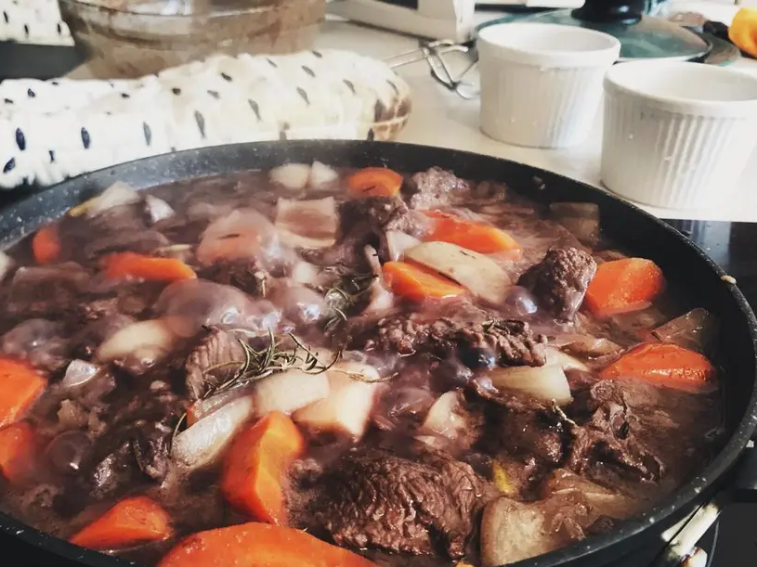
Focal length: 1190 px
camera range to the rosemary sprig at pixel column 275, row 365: 416 mm
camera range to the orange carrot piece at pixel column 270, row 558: 354 mm
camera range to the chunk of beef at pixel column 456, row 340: 433 mm
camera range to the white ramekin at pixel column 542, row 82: 643 mm
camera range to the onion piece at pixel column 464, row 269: 479 mm
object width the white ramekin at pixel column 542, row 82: 87 mm
